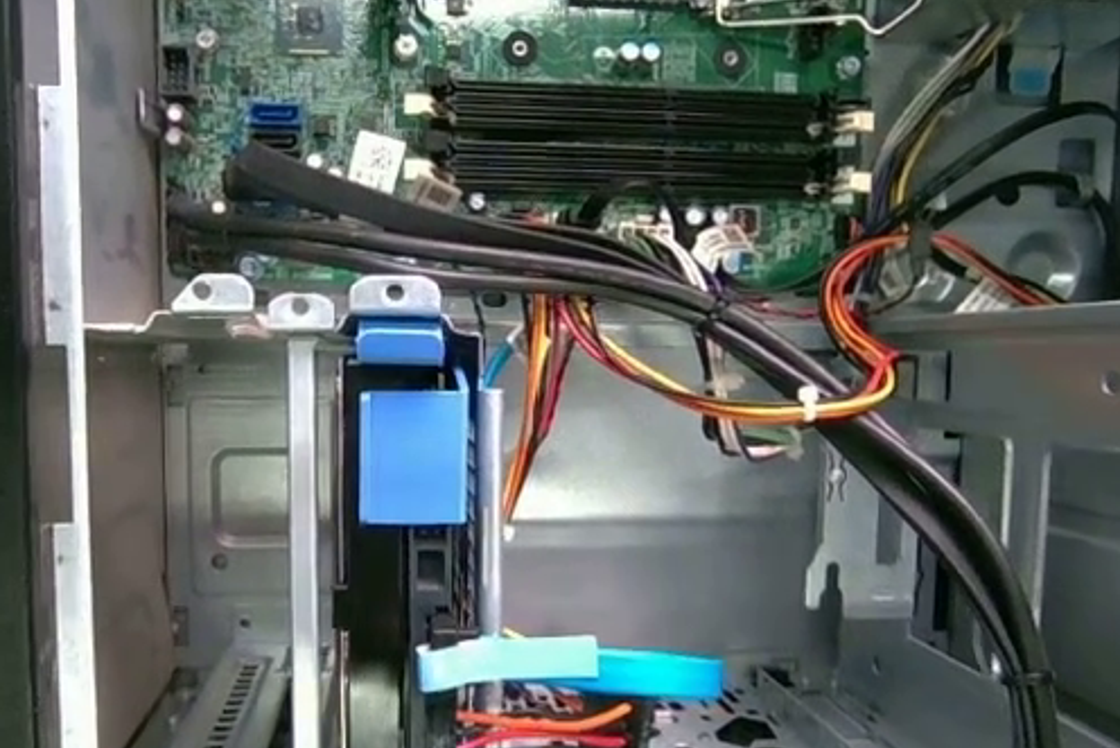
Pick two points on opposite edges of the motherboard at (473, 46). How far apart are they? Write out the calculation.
True size ≈ 23.6 cm
Endpoints: (161, 1), (844, 100)
Size in the image = √((844 − 161)² + (100 − 1)²) = 690 px
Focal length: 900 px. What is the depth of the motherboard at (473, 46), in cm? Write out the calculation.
Distance from the camera = focal length × true size / size in the image = 900 × 23.6 / 690 = 30.8 cm
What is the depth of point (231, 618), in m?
0.327
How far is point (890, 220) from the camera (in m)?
0.307
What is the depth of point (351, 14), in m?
0.300
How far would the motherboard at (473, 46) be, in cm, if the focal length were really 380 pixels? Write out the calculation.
Distance from the camera = focal length × true size / size in the image = 380 × 23.6 / 690 = 13.0 cm
